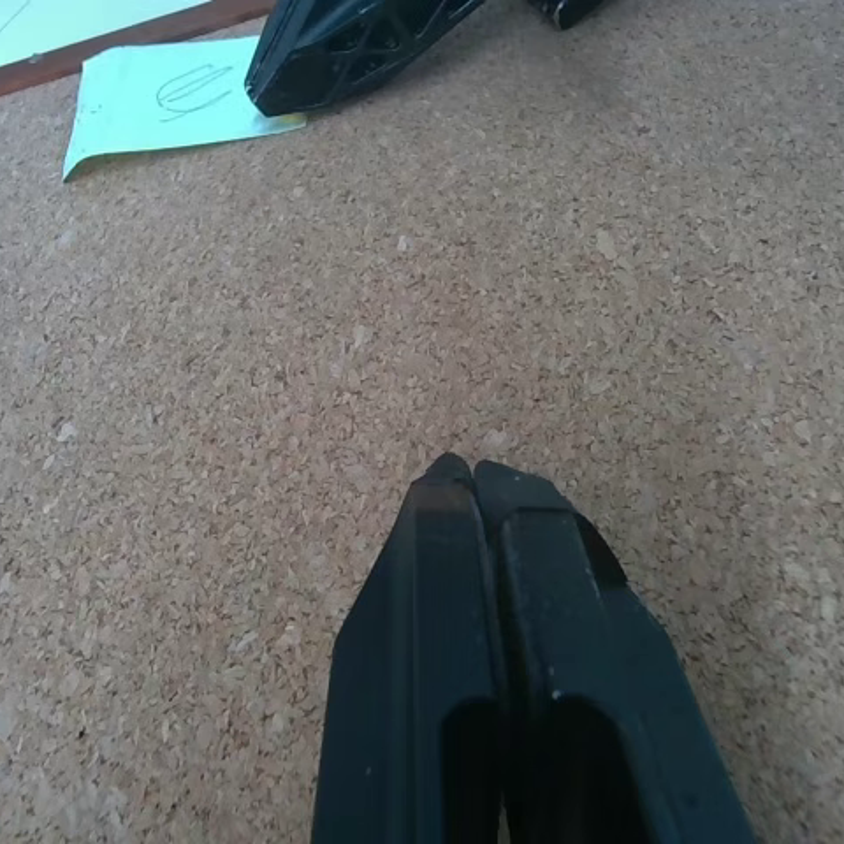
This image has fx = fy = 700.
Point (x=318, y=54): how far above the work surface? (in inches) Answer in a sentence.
It's 0.6 in up.
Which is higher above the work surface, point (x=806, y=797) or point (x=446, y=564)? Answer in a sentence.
Point (x=446, y=564) is higher.
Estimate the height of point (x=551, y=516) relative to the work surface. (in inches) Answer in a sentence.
Its height is 0.7 in.
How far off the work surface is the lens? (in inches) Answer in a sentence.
It's 3.7 in up.
